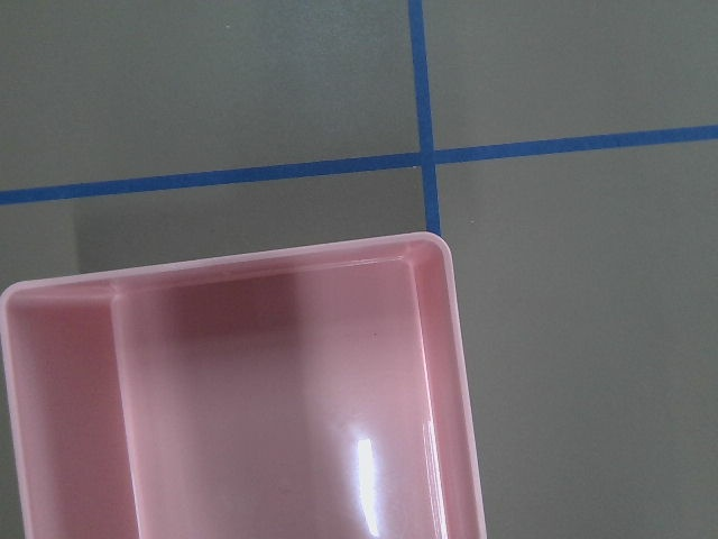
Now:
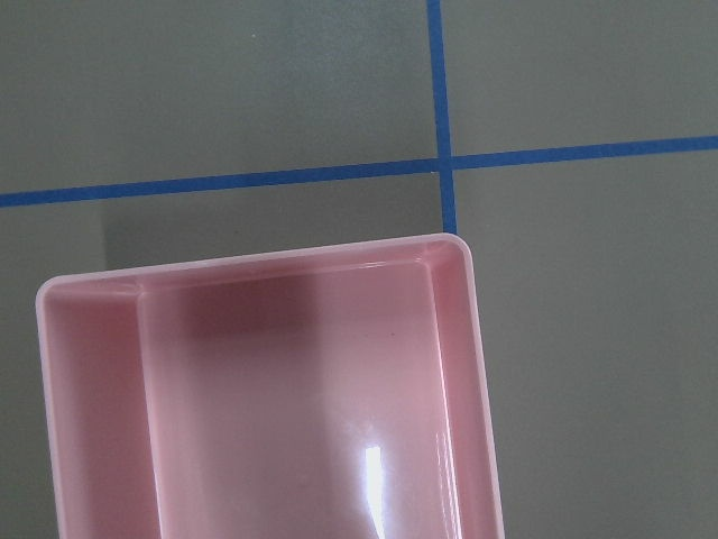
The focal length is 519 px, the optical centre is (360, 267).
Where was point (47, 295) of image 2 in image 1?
[10, 301]
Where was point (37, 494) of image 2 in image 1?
[14, 502]
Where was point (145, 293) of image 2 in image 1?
[119, 295]
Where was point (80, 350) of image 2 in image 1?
[51, 357]
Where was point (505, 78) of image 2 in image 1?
[488, 68]
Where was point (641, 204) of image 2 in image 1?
[627, 198]
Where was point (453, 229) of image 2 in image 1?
[436, 225]
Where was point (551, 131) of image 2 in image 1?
[536, 124]
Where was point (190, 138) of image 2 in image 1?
[164, 134]
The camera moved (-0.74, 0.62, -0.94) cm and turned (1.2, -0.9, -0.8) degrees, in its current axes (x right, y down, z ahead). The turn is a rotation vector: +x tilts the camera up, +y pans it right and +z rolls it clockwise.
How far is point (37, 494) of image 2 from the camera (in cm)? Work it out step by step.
Same point in image 1: (14, 502)
Lens distortion: small
With the camera's turn undone = (14, 502) rotated by (-1.2, 0.9, 0.8) degrees = (19, 508)
Disparity in x = 19 - 37 = -18 px
Pixels from centre = 19 - 360 = -341 px
Depth = (focal length * move right - pixels from centre * move ahead) / disparity = (519 * (-0.74) - (-341) * (-0.94)) / (-18) = (-384.06 - 320.54) / (-18) = -704.6 / (-18) = 39.1 cm
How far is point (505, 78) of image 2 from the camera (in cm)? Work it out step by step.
Same point in image 1: (488, 68)
Lens distortion: small
With the camera's turn undone = (488, 68) rotated by (-1.2, 0.9, 0.8) degrees = (498, 81)
Disparity in x = 498 - 505 = -7 px, too small to triangulate
Depth ~ 39.1 cm
